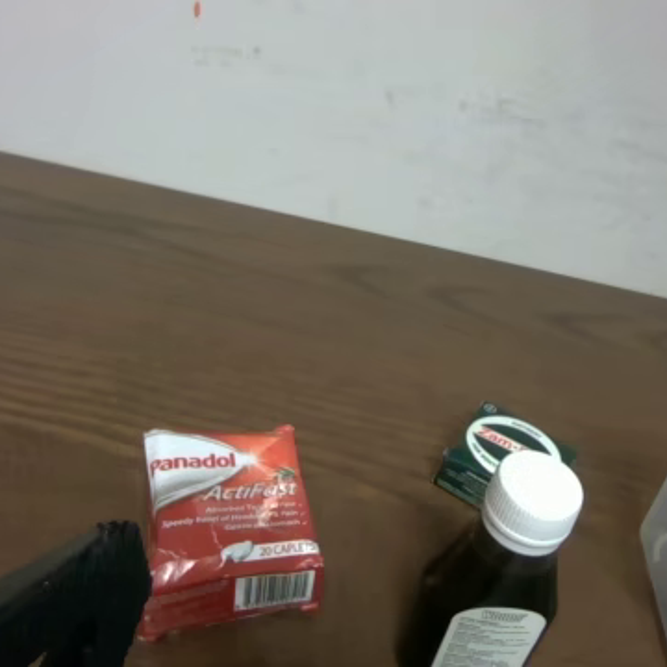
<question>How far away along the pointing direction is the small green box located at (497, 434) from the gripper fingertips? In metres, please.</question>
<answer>That'd be 0.217 m.</answer>
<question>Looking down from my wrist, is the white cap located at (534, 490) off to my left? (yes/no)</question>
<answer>no</answer>
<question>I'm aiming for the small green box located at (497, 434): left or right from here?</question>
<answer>Right.</answer>
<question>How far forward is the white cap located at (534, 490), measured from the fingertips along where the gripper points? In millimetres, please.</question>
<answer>Approximately 82 mm.</answer>
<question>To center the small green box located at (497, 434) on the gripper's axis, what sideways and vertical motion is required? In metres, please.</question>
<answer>It's 0.046 m to the right and 0.133 m down.</answer>
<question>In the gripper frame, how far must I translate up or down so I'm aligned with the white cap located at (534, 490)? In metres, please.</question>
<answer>For the arm to point straight at the white cap located at (534, 490), its up/down shift in the gripper's frame is 0.058 m down.</answer>
